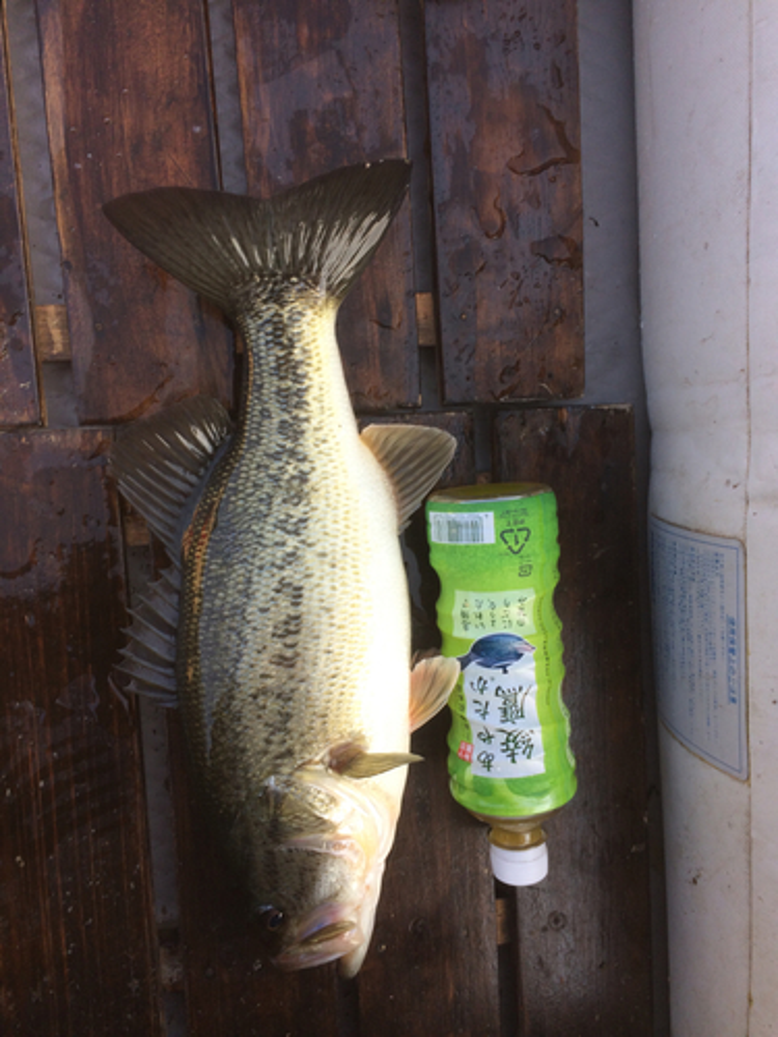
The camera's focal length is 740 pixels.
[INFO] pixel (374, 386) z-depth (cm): 44.1
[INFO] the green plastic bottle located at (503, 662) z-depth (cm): 39.2
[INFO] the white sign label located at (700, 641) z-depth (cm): 40.2
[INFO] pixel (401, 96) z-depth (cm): 42.9
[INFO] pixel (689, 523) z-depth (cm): 40.1
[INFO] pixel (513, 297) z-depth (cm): 44.2
